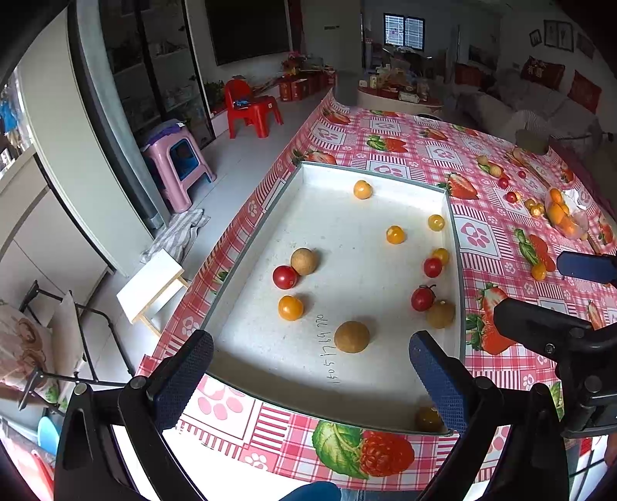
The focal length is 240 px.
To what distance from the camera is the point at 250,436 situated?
0.150 metres

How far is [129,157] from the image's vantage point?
0.788 meters

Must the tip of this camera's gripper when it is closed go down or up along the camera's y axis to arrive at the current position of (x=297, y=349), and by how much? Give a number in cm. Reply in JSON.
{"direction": "down", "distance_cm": 3.8}

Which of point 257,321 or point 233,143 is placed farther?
point 233,143

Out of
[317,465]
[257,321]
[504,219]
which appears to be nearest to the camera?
[317,465]

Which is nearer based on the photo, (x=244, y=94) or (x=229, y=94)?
(x=229, y=94)

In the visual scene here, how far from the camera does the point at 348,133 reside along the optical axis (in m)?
0.468

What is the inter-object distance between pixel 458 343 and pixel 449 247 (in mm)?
116

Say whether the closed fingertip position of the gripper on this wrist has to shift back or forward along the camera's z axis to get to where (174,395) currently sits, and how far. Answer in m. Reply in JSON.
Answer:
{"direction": "back", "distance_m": 0.066}

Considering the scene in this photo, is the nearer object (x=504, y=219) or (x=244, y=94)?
(x=504, y=219)

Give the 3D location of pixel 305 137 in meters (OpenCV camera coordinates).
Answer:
(-0.009, -0.233, 0.398)

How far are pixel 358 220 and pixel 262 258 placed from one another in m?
0.123

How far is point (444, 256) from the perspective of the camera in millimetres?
230

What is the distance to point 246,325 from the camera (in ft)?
0.679

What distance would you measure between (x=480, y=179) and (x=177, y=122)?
1.409 meters

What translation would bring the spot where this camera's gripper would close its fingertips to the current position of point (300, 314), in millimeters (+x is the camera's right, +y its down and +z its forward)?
(-9, 9, 72)

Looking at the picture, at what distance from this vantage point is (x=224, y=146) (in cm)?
174.5

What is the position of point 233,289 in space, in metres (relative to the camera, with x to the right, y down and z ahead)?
(-0.072, 0.024, 0.214)

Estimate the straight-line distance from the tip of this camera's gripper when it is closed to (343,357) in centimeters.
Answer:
7.5

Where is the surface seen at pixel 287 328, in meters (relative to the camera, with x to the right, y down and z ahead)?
(-0.021, 0.057, 0.204)

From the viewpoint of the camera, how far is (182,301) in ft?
0.579

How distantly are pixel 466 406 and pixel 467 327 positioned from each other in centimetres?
17.8

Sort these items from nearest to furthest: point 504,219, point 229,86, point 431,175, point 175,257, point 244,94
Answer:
1. point 504,219
2. point 431,175
3. point 175,257
4. point 229,86
5. point 244,94

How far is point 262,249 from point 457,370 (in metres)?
0.224

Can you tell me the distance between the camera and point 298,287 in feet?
0.750

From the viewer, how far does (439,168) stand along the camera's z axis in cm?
37.2

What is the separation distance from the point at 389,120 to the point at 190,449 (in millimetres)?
741
